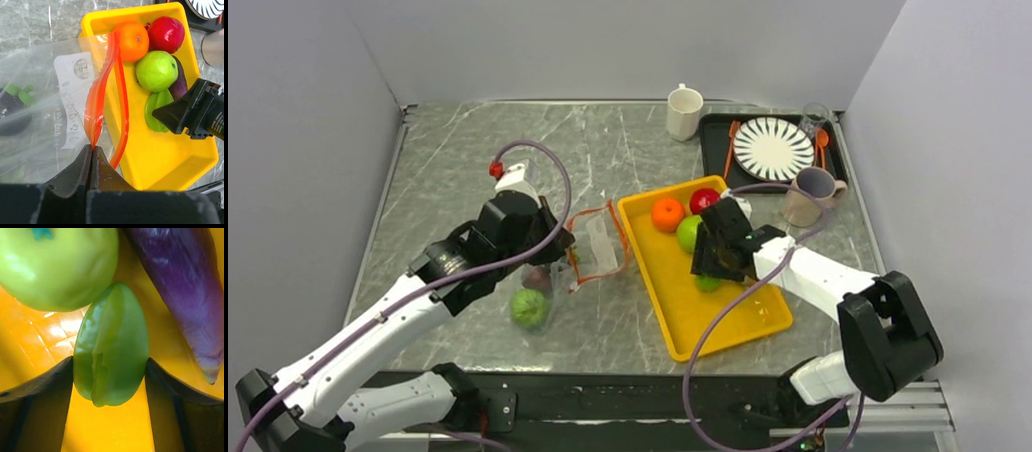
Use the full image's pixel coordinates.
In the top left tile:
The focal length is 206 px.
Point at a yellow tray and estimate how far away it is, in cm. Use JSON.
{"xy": [166, 161], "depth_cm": 48.6}
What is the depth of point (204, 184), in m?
0.57
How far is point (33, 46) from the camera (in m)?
0.34
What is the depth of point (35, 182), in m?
0.34
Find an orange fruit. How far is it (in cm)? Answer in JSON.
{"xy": [131, 41], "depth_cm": 36.6}
